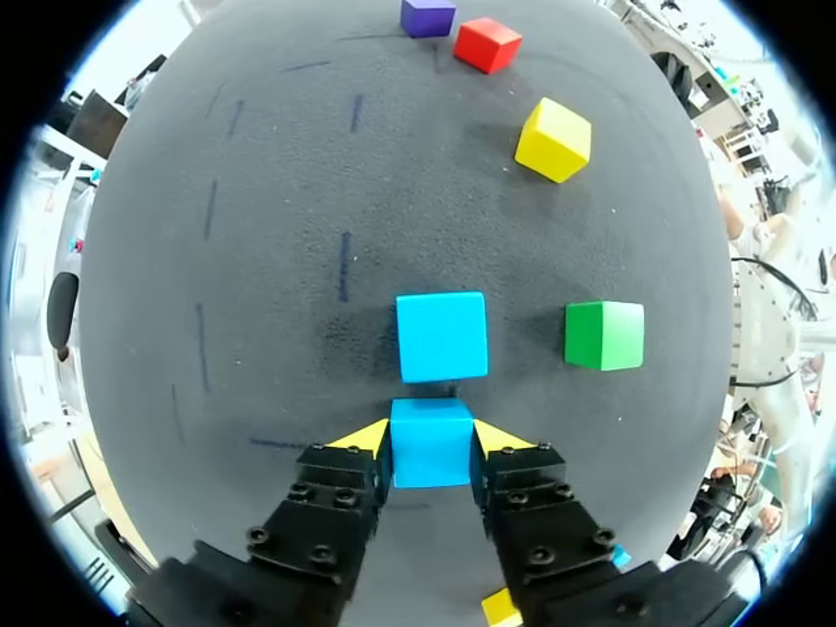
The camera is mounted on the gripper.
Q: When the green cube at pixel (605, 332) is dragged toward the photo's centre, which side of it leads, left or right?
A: left
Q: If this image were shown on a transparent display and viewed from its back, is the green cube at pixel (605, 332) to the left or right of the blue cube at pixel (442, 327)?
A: left
